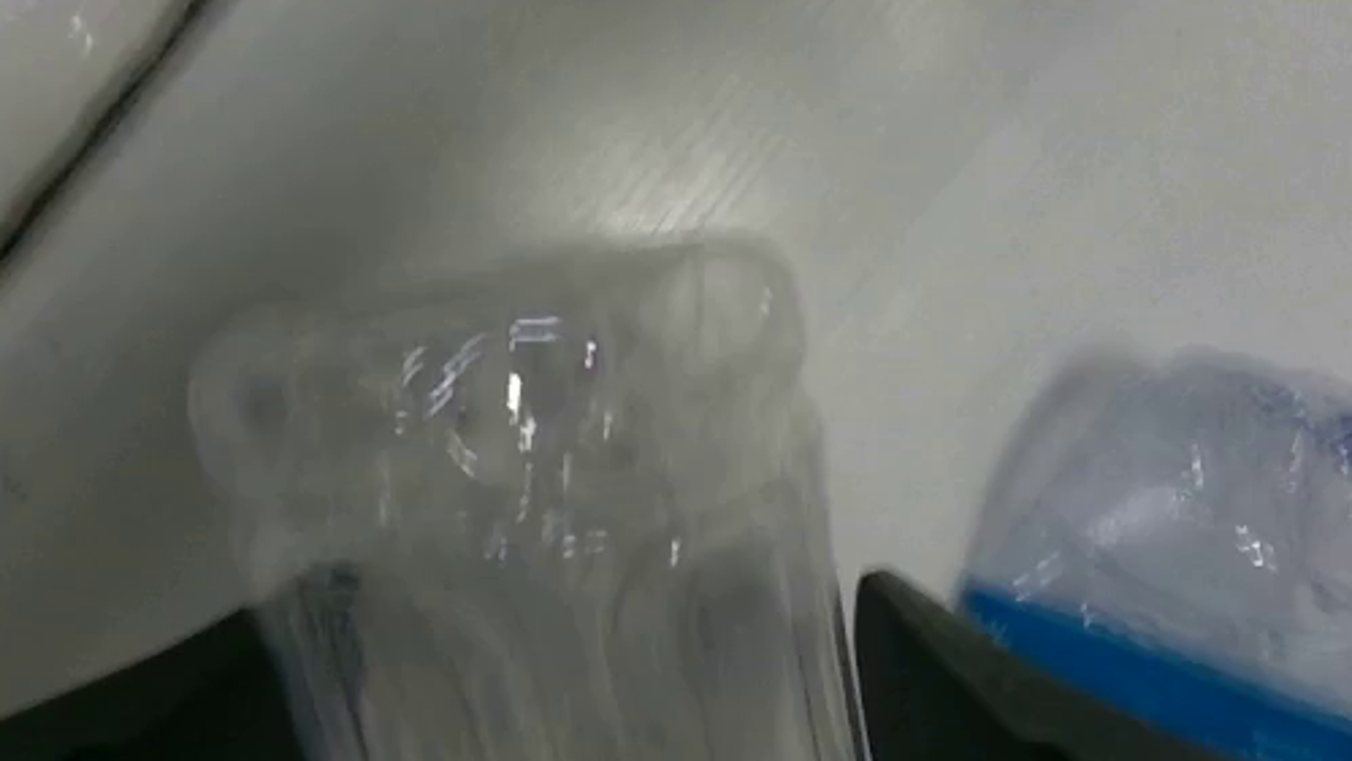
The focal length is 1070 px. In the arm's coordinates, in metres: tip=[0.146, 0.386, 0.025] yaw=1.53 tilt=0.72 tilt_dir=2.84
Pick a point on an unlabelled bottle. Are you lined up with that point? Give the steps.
Unlabelled bottle: at (564, 732)
Spot straight below the gripper: (586, 565)
Gap right in the image ≈ -0.004 m
Gap up in the image ≈ -0.026 m
Image right, in the arm's axes = (cos(yaw), sin(yaw)) = (cos(1.53), sin(1.53)) = (0.041, 0.999)
Image up, in the arm's axes = (-sin(yaw), cos(yaw)) = (-0.999, 0.041)
Move = gap right × image right + gap up × image up = -0.004 × (0.041, 0.999) + (-0.026) × (-0.999, 0.041) = (0.026, -0.005) m
Goal = tip + move = (0.146, 0.386) + (0.026, -0.005) = (0.172, 0.381) m
Distance to move = √(0.026² + (-0.005)²) = 0.026 m
Lined up (within 0.02 m)? 0.026 ≥ 0.02, so no
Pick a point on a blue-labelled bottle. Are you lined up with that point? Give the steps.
Blue-labelled bottle: at (1255, 599)
Spot straight below the gripper: (586, 565)
Gap right in the image ≈ 0.086 m
Gap up in the image ≈ 0.001 m
Image right, in the arm's axes = (cos(yaw), sin(yaw)) = (cos(1.53), sin(1.53)) = (0.041, 0.999)
Image up, in the arm's axes = (-sin(yaw), cos(yaw)) = (-0.999, 0.041)
Move = gap right × image right + gap up × image up = 0.086 × (0.041, 0.999) + 0.001 × (-0.999, 0.041) = (0.003, 0.086) m
Goal = tip + move = (0.146, 0.386) + (0.003, 0.086) = (0.149, 0.472) m
Distance to move = √(0.003² + 0.086²) = 0.086 m
Lined up (within 0.02 m)? 0.086 ≥ 0.02, so no
